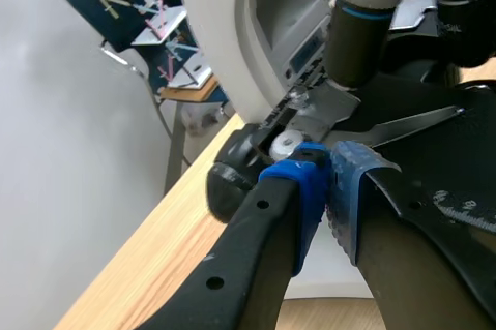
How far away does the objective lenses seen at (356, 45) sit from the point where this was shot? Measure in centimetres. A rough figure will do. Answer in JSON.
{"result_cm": 14}
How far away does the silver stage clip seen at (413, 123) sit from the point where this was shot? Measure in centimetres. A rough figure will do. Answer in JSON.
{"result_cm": 16}
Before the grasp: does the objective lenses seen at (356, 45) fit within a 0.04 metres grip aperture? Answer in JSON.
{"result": true}
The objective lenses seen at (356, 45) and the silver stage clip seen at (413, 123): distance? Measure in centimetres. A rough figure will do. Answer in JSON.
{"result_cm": 4}
